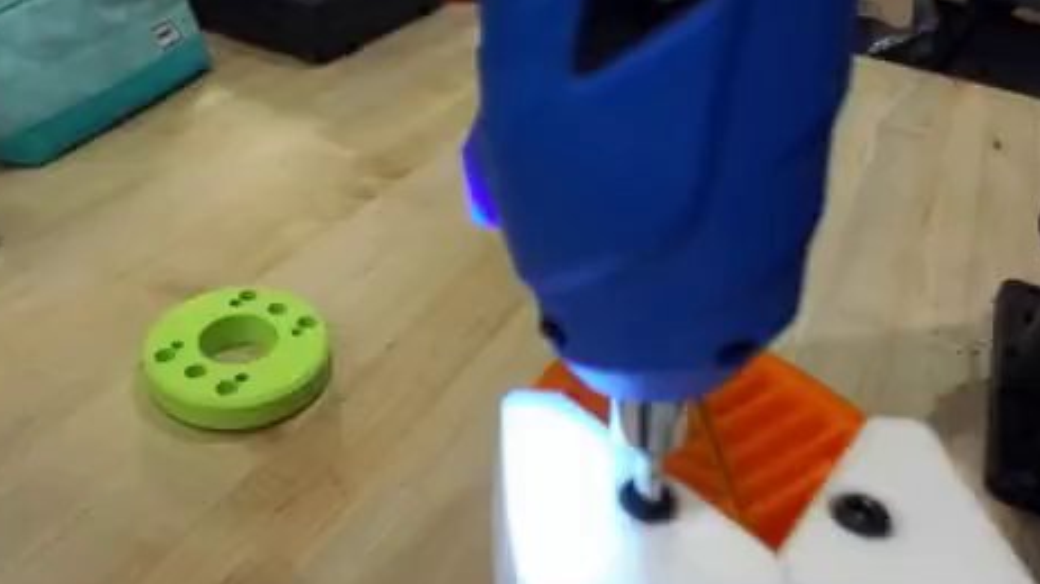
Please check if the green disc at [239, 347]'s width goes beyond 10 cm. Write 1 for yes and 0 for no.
0

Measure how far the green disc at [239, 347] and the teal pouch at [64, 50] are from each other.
28.5 cm

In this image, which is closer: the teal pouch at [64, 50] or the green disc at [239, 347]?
The green disc

